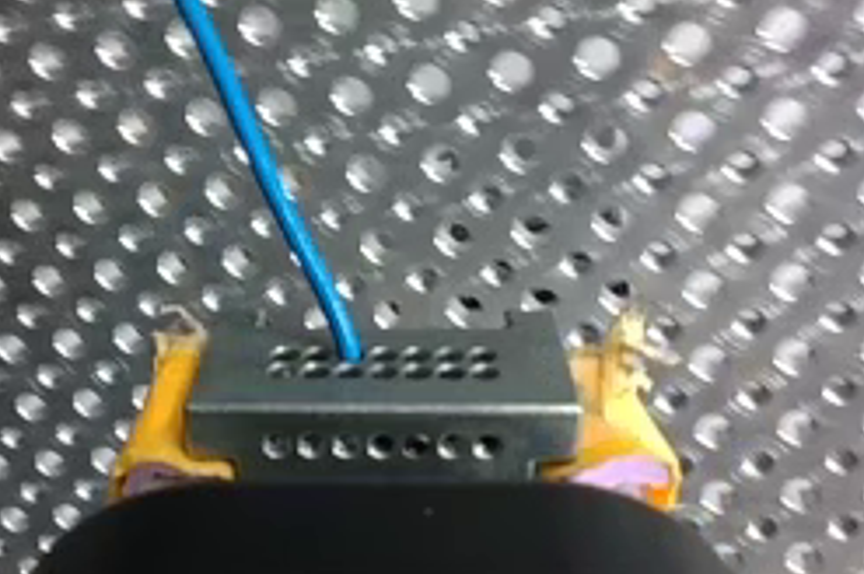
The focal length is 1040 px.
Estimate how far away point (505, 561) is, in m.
0.080
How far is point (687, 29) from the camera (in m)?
0.237
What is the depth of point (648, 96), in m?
0.247
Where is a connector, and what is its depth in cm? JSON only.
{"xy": [386, 428], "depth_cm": 11.4}
